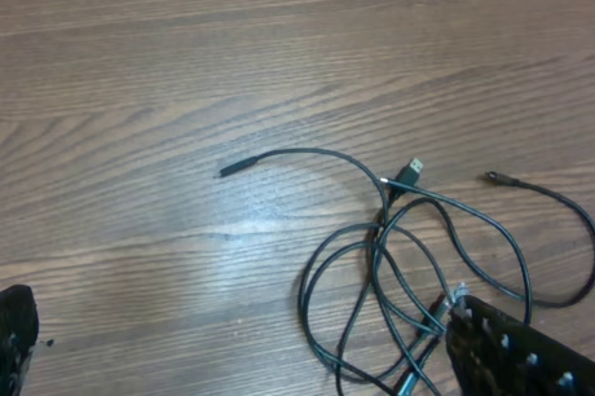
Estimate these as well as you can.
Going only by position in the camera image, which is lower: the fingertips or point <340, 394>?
point <340, 394>
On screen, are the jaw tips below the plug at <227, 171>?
yes
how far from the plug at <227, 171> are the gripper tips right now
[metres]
0.299
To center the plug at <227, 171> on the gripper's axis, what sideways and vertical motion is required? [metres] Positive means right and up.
[-0.021, -0.106]
